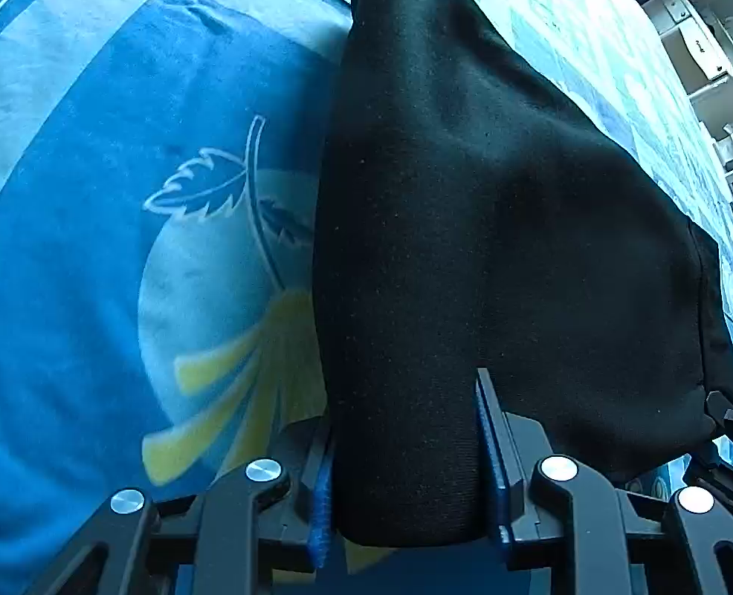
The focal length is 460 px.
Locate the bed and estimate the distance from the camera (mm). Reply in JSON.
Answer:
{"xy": [42, 236], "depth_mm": 101}

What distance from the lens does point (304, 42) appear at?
0.180 metres

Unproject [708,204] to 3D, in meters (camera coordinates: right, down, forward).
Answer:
(0.592, -0.156, 0.624)

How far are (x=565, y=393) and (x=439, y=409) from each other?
0.240 feet

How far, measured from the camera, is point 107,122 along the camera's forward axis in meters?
0.120

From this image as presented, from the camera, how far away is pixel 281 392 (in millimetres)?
131

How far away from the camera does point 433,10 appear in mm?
158

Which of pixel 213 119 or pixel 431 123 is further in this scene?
pixel 213 119

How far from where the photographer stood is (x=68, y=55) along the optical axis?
0.377 feet

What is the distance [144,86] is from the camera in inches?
5.13

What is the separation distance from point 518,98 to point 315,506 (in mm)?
165

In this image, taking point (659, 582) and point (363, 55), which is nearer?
point (659, 582)

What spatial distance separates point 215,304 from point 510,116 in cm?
12.0

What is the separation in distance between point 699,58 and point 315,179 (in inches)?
105.27

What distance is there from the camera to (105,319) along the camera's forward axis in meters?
0.107

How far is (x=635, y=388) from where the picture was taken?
0.166 metres

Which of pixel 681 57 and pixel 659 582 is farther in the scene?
pixel 681 57

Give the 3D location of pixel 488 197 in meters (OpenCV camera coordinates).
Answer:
(0.034, -0.028, 0.122)
